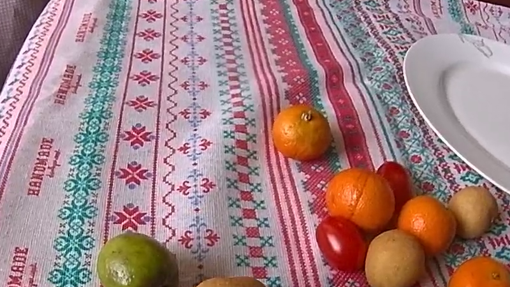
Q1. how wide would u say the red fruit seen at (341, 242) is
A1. 2.0 centimeters

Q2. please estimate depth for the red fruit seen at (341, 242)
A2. 20.6 centimeters

